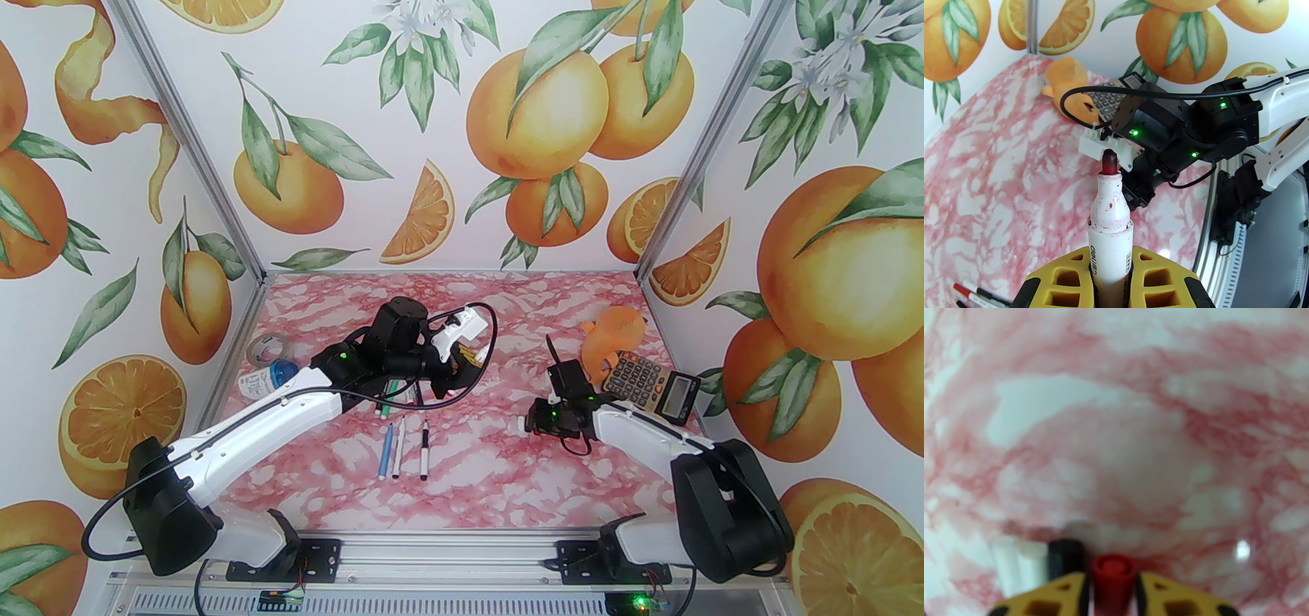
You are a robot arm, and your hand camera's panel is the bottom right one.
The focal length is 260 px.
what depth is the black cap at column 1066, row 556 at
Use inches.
3.6 in
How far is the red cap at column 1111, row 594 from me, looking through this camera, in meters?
0.087 m
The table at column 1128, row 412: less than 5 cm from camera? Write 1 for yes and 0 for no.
0
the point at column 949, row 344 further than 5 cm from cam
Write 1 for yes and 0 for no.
1
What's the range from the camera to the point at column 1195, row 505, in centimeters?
8.8 cm
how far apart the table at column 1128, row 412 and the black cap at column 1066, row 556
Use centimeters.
5.9 cm
